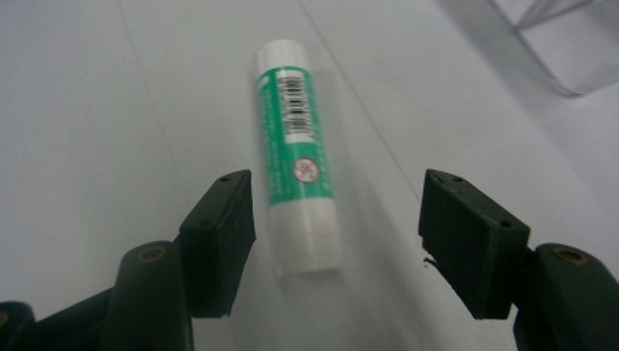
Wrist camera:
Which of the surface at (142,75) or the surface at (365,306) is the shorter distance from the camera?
The surface at (365,306)
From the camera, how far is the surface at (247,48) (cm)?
~16.4 cm
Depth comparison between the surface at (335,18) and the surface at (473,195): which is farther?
The surface at (335,18)
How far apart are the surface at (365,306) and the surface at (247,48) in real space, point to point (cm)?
~13.5 cm
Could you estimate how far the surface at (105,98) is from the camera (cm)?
~15.9 cm
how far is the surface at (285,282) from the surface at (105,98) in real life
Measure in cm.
~12.8 cm
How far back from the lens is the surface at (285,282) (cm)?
~12.9 cm
